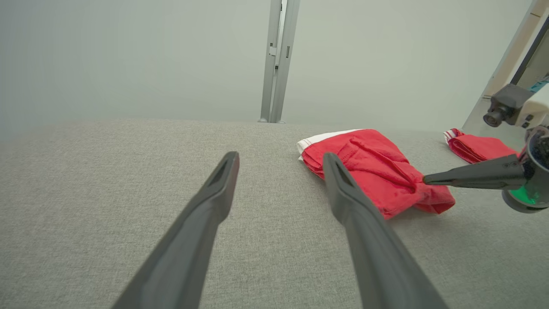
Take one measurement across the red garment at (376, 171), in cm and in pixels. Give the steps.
True size ≈ 18.1 cm
Endpoints: (325, 139), (440, 212)
Size in the image = sqrt((440 - 325)^2 + (212 - 139)^2) = 136 px
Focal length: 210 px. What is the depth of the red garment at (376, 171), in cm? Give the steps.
Distance = focal length * true size / size in the image = 210 * 18.1 / 136 = 27.9 cm
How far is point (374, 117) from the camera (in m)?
0.882
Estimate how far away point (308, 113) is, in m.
0.817
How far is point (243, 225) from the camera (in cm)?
22.6
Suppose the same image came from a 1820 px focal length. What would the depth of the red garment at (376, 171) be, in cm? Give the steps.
Distance = focal length * true size / size in the image = 1820 * 18.1 / 136 = 242.2 cm
